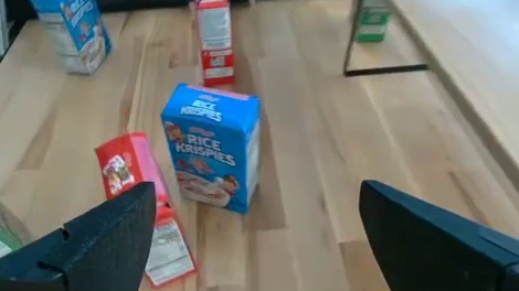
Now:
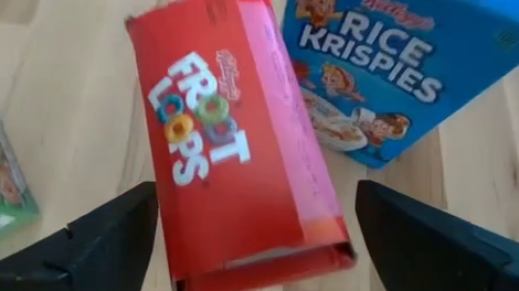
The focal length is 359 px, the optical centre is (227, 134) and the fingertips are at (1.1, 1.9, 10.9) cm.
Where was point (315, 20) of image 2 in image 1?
[177, 139]
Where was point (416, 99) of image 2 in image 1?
[229, 165]
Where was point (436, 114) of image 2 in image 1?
[240, 170]
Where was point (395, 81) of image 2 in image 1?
[218, 159]
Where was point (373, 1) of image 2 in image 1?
[192, 128]
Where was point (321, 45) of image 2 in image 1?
[185, 150]
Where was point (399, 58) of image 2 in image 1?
[213, 149]
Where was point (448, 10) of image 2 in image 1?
[214, 128]
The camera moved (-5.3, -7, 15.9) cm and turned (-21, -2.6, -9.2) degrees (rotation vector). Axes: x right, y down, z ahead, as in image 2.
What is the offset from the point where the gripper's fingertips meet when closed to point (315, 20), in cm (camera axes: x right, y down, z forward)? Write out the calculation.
Same point in image 1: (177, 139)
Lens distortion: small
Without the rotation = (177, 139) rotated by (21, 2.6, 9.2) degrees = (202, -5)
Shift in x = 202 - 315 = -113 px
Pixels from centre = 202 - 227 = -25 px
Depth = (focal length * move right - pixels from centre * move ahead) / shift = (359 * (-5.3) - (-25) * 15.9) / (-113) = (-1902.7 - (-397.5)) / (-113) = -1505.2 / (-113) = 13.3 cm
Right of the camera = (x - centre x) * depth / focal length = (315 - 227) * 13.3 / 359 = 3.3 cm
Down from the camera = (y - centre y) * depth / focal length = (20 - 134) * 13.3 / 359 = -4.2 cm
From the fingertips = (right, down, depth) - fingertips = (3.3, -4.2, 13.3) - (1.1, 1.9, 10.9) = (2.2, -6.1, 2.4) cm
Between the fingers? no
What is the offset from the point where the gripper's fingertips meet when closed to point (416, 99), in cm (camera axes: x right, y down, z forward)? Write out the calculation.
Same point in image 1: (229, 165)
Lens distortion: small
Without the rotation = (229, 165) rotated by (21, 2.6, 9.2) degrees = (252, 32)
Shift in x = 252 - 416 = -164 px
Pixels from centre = 252 - 227 = 25 px
Depth = (focal length * move right - pixels from centre * move ahead) / shift = (359 * (-5.3) - 25 * 15.9) / (-164) = (-1902.7 - 397.5) / (-164) = -2300.2 / (-164) = 14.0 cm
Right of the camera = (x - centre x) * depth / focal length = (416 - 227) * 14.0 / 359 = 7.4 cm
Down from the camera = (y - centre y) * depth / focal length = (99 - 134) * 14.0 / 359 = -1.4 cm
From the fingertips = (right, down, depth) - fingertips = (7.4, -1.4, 14.0) - (1.1, 1.9, 10.9) = (6.3, -3.3, 3.1) cm
Between the fingers? no
